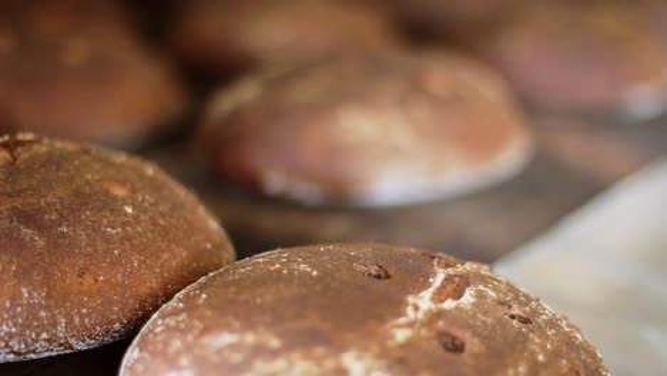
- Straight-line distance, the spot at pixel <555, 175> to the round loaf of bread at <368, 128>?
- 16 cm
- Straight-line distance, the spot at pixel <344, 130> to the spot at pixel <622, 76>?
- 30 cm
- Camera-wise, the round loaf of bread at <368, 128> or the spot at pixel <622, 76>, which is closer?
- The round loaf of bread at <368, 128>
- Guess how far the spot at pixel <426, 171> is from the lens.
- 92 cm
